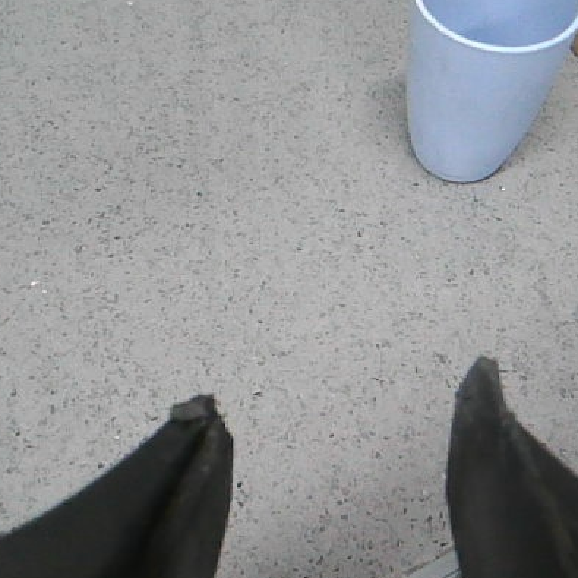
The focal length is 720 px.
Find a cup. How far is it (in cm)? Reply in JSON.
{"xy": [493, 29], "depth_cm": 37.5}
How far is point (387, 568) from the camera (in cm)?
29.6
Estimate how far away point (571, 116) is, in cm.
43.1
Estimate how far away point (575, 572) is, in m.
0.077
